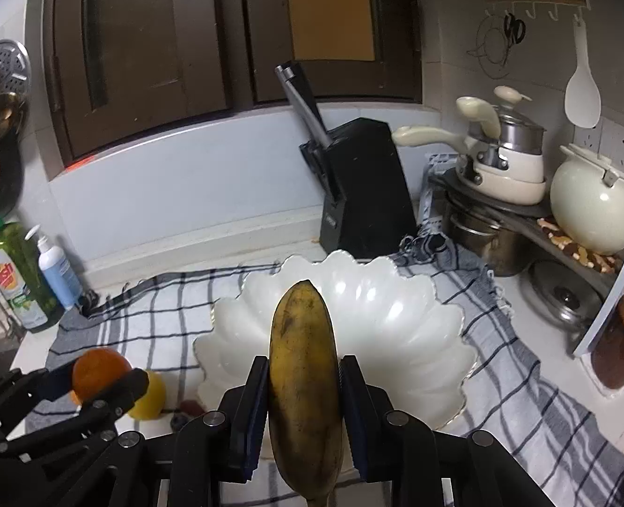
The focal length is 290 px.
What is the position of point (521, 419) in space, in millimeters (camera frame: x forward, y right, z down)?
(214, 233, 170)

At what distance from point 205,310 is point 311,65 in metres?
0.480

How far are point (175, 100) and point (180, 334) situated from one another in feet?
1.259

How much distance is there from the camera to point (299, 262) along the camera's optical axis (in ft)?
1.277

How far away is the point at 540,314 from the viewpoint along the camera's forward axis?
0.355m

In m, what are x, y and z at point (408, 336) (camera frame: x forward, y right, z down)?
(0.324, 0.117, 0.098)

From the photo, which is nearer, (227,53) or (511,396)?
(511,396)

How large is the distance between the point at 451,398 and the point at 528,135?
0.401m

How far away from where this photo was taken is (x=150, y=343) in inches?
14.07

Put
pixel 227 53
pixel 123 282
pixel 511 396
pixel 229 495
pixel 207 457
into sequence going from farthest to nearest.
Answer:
pixel 123 282, pixel 227 53, pixel 511 396, pixel 229 495, pixel 207 457

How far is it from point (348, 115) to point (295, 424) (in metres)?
0.501

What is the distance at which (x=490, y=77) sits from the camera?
1.365 ft

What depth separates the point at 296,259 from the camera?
1.278 ft

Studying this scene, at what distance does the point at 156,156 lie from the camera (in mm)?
421

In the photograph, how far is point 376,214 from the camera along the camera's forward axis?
1.479 feet

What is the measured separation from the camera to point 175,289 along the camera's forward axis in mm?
452

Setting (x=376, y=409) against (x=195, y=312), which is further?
(x=195, y=312)

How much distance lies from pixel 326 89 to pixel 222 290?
425 mm

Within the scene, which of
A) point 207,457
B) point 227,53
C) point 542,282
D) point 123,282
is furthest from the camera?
point 123,282

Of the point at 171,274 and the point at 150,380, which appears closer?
the point at 150,380

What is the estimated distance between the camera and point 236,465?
5.6cm

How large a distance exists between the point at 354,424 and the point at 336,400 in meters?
0.020

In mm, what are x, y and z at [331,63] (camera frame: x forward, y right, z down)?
(478, 40, -375)
